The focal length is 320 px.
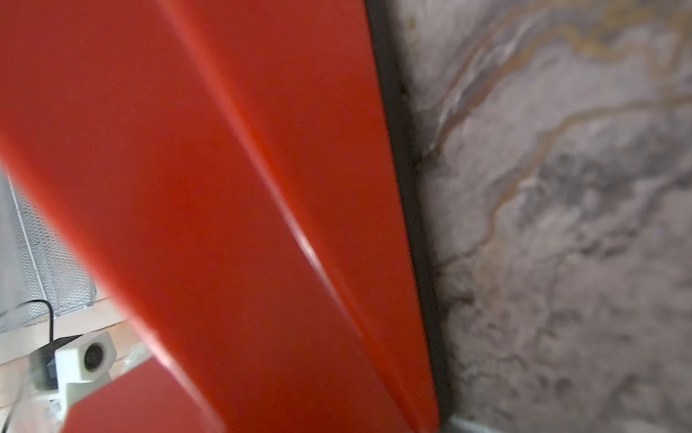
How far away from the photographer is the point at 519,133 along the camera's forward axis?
0.139 feet

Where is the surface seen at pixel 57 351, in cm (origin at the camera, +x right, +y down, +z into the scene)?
(-22.5, 9.9, 26.6)

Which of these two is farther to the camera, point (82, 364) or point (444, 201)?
point (82, 364)

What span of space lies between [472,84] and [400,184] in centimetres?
1.9

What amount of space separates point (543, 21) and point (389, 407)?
6.3 cm

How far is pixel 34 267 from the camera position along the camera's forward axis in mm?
571

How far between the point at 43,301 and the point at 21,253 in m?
0.083

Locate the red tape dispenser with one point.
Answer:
[177,179]

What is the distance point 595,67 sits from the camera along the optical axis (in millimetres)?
36

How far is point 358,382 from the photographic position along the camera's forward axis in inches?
2.26

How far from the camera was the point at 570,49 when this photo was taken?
0.037 m

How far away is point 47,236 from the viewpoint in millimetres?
578

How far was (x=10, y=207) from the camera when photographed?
0.561m

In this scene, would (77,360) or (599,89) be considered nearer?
(599,89)

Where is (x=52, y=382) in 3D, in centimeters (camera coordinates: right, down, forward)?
(-22.9, 12.2, 26.7)

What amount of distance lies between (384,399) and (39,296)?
73.5cm

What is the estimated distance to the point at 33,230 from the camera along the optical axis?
0.572 m

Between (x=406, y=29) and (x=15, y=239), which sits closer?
(x=406, y=29)
